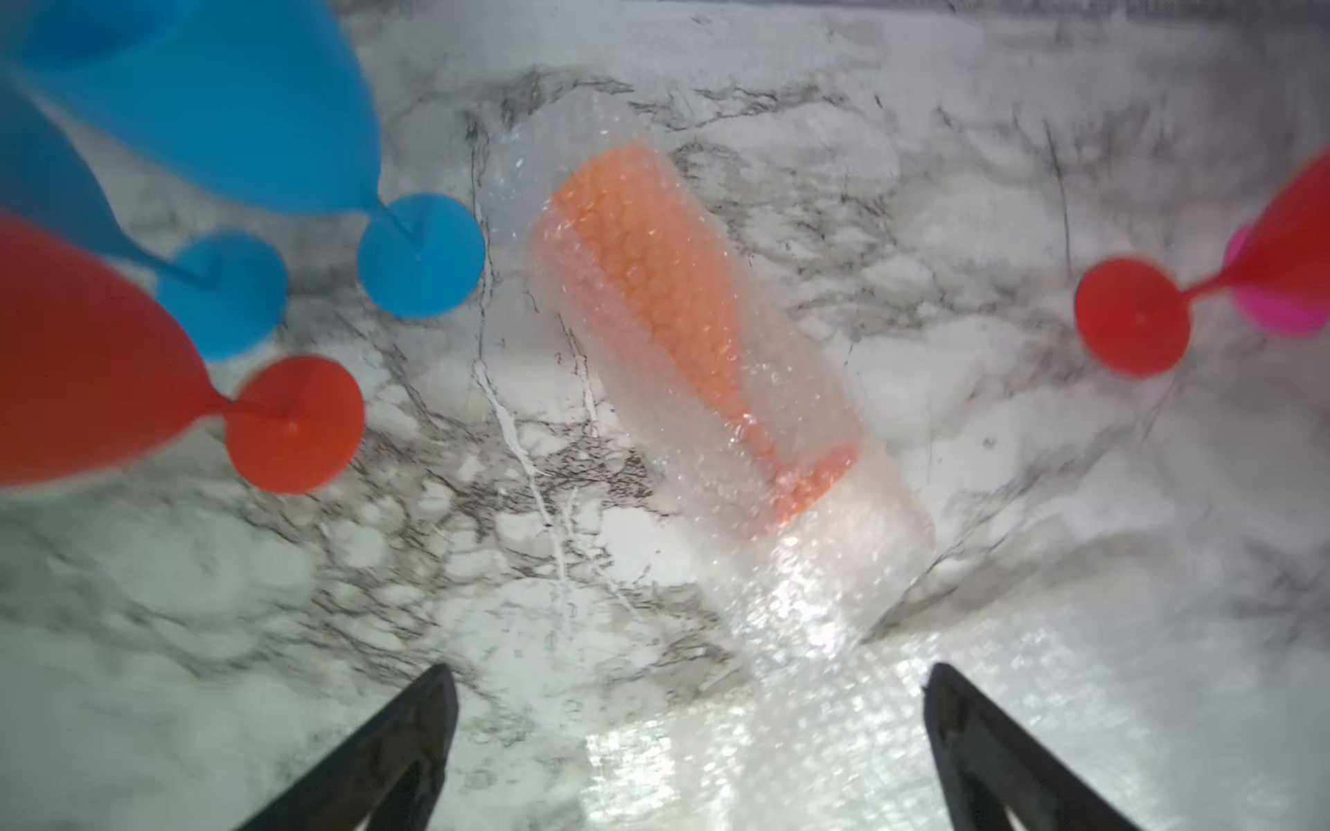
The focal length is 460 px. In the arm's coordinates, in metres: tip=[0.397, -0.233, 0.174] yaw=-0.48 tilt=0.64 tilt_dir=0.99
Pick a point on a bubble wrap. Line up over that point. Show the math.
Bubble wrap: pixel (736, 413)
Going straight down, the gripper lands at: (658, 574)
Gap right in the image ≈ 0.031 m
Gap up in the image ≈ 0.070 m
Image right, in the arm's axes = (cos(yaw), sin(yaw)) = (cos(-0.48), sin(-0.48)) = (0.887, -0.462)
Image up, in the arm's axes = (-sin(yaw), cos(yaw)) = (0.462, 0.887)
Move = gap right × image right + gap up × image up = 0.031 × (0.887, -0.462) + 0.070 × (0.462, 0.887) = (0.060, 0.048) m
Goal = tip + move = (0.397, -0.233) + (0.060, 0.048) = (0.457, -0.185) m
Length of the move = √(0.060² + 0.048²) = 0.077 m
Lined up to begin with (within 0.02 m)? 0.077 ≥ 0.02, so no
